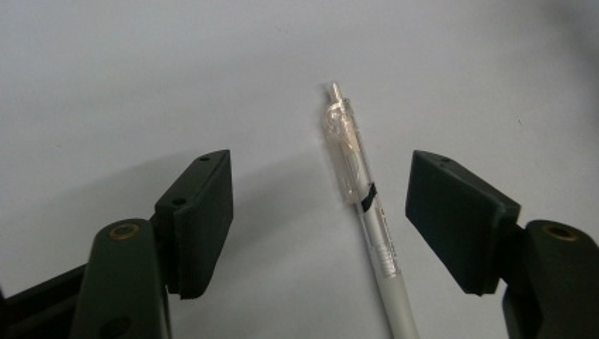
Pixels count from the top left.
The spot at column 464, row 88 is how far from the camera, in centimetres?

20.4

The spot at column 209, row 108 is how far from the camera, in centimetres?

14.0

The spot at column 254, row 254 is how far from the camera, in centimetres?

13.2

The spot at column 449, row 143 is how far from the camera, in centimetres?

18.7

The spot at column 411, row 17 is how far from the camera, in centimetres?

20.2

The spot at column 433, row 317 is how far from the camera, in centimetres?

15.5

